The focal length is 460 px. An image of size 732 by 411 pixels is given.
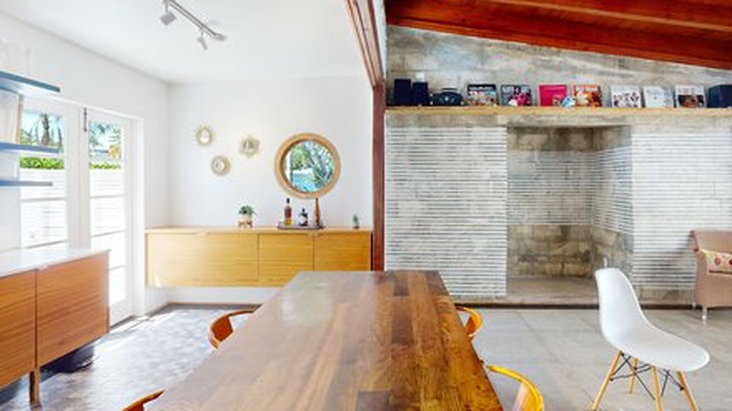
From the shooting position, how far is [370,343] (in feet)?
5.69

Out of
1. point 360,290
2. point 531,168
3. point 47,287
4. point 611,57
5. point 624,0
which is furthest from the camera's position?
point 531,168

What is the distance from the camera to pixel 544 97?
196 inches

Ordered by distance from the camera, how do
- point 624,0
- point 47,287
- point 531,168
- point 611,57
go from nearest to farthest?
point 47,287 < point 624,0 < point 611,57 < point 531,168

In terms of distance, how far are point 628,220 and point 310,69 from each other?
12.8 feet

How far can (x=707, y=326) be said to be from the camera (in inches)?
167

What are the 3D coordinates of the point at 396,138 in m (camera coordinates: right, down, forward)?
(0.35, -0.73, 5.05)

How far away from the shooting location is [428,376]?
144cm

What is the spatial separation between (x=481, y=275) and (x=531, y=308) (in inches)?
25.2

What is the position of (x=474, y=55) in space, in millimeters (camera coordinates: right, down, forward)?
(1231, -1679, 5051)

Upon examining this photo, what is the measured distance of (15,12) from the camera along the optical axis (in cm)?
345

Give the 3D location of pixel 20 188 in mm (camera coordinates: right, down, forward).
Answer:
(-2596, -134, 3742)

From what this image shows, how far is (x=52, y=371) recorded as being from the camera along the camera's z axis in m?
3.75

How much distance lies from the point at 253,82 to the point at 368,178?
1768 millimetres

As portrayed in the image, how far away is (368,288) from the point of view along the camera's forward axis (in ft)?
8.56

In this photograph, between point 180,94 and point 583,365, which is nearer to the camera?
point 583,365

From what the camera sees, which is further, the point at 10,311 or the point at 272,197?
the point at 272,197

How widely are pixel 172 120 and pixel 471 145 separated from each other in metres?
3.53

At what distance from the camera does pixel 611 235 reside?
5390 mm

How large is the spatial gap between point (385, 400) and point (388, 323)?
67 centimetres

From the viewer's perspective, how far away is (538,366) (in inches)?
134

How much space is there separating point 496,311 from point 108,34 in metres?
4.37

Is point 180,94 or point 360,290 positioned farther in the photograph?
point 180,94
